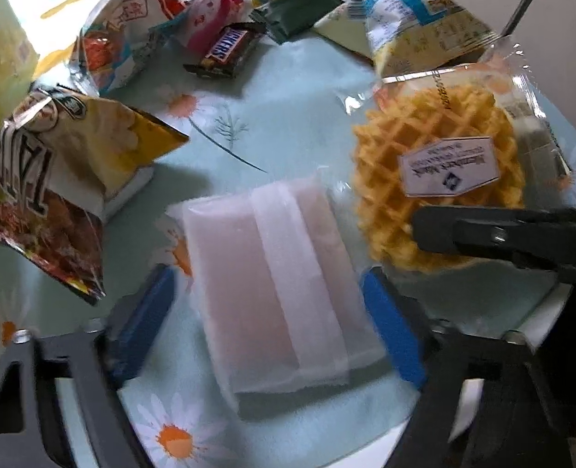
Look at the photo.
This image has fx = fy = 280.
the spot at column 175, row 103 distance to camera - 16.8 cm.
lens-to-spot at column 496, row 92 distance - 11.7 cm.
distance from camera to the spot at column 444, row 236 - 9.5 cm.
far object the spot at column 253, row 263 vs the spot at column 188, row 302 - The spot at column 188, row 302.
